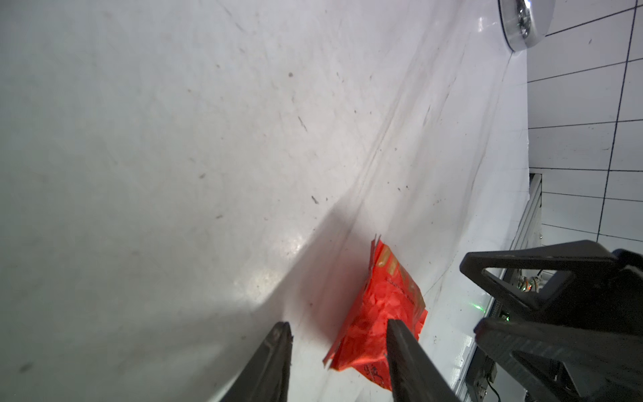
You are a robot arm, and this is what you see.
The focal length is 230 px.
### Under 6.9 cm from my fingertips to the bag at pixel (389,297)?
yep

